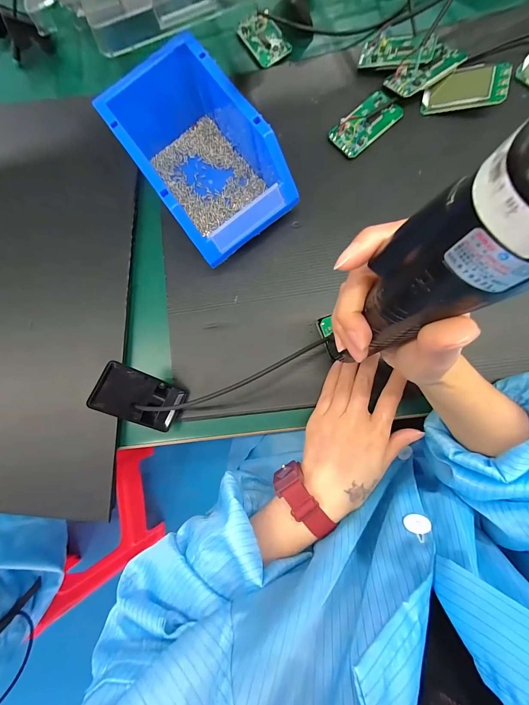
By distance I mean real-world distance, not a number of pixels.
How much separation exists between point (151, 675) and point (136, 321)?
300mm

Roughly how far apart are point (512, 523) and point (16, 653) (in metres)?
0.86

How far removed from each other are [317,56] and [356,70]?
0.169 feet

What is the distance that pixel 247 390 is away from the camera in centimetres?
32.0

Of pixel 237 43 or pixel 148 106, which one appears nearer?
pixel 148 106

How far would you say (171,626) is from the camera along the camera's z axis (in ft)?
0.82

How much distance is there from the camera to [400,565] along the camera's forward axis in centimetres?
21.2

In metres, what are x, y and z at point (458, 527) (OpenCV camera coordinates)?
(0.150, 0.135, 0.228)

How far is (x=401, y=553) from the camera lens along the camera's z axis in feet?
0.72

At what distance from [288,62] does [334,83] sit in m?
0.07

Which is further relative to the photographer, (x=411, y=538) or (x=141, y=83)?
(x=141, y=83)

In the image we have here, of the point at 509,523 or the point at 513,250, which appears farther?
the point at 509,523

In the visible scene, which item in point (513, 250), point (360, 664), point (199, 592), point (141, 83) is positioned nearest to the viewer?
point (513, 250)

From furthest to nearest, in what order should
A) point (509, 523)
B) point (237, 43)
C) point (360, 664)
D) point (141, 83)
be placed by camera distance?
point (237, 43)
point (141, 83)
point (509, 523)
point (360, 664)

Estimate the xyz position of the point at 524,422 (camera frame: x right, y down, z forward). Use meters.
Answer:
(0.193, 0.052, 0.218)

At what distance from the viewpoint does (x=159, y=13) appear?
0.825ft

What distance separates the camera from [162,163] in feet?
1.14

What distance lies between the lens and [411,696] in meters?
0.15

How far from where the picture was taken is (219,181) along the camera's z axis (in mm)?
336

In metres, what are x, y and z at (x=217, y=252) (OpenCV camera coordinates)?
(-0.047, -0.100, 0.294)

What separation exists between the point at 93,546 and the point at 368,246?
146.6cm

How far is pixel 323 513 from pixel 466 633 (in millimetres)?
110

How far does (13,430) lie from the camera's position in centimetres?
70.5
